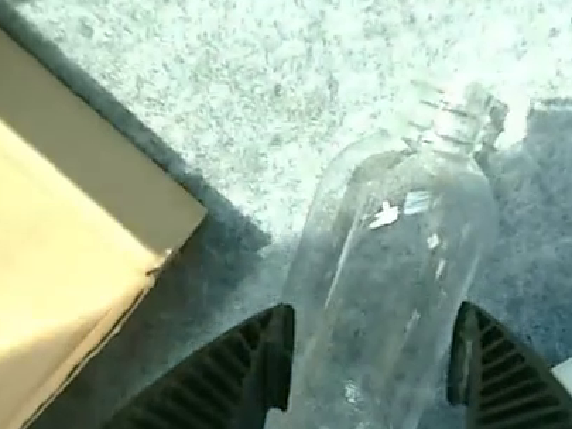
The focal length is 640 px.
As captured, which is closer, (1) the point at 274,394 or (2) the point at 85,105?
(1) the point at 274,394

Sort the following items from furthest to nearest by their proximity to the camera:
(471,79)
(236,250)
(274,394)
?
(236,250)
(471,79)
(274,394)

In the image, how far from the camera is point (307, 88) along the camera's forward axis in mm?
157

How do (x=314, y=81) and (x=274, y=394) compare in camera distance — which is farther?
(x=314, y=81)

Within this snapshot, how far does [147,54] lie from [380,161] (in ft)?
0.208

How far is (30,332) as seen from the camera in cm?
18.8

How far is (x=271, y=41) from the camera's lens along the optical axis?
6.08 inches

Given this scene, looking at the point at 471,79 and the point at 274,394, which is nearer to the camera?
the point at 274,394

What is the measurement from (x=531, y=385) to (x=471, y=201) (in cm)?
6.8

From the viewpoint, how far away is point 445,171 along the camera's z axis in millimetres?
158

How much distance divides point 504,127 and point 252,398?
0.091 meters

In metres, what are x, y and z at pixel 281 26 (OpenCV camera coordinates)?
(-0.001, -0.045, 0.153)

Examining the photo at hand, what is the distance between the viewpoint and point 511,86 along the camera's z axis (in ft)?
0.489

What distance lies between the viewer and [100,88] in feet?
0.540

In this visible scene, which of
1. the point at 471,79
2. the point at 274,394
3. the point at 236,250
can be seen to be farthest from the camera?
the point at 236,250

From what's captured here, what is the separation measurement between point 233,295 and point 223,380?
0.235 feet

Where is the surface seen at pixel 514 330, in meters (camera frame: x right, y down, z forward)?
(0.062, 0.032, 0.168)

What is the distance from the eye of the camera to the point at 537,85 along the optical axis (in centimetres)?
14.8

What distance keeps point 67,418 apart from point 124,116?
0.311ft

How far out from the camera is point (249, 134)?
0.533 ft

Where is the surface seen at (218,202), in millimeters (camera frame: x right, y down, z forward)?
(-18, -3, 169)

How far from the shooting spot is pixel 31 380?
0.193 meters

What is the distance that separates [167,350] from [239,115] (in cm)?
7.2
